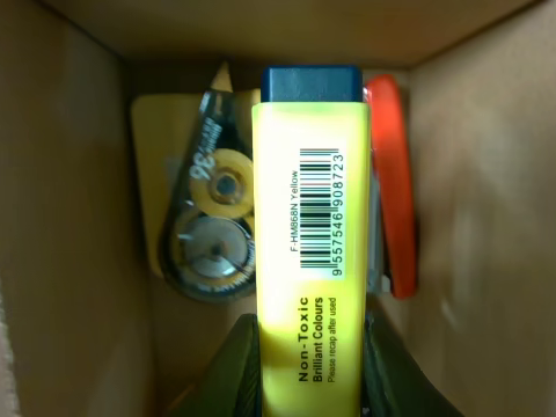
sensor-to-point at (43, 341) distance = 10.2 centimeters.
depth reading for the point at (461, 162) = 13.5 centimeters.
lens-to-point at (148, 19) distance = 11.2 centimeters.
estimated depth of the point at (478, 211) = 12.6 centimeters.
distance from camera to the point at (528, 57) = 9.8 centimeters.
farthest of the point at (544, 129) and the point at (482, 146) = The point at (482, 146).
